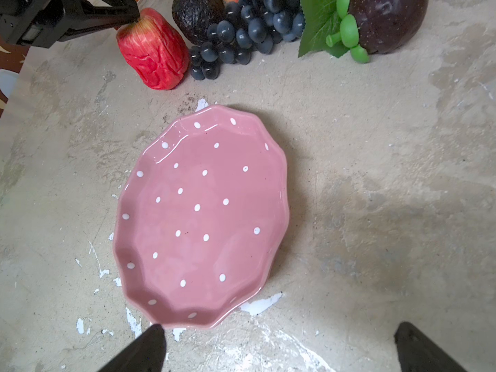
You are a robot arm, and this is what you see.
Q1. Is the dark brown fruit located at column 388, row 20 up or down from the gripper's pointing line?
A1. Up

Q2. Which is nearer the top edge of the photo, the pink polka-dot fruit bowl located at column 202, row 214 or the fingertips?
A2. The pink polka-dot fruit bowl located at column 202, row 214

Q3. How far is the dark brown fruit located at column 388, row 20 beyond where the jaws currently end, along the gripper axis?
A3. 14.4 cm

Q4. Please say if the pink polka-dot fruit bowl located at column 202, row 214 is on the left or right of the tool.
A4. Left

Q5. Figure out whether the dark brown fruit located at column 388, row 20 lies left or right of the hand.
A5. Right

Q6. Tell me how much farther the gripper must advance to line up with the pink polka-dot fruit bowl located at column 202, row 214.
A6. 13.6 cm

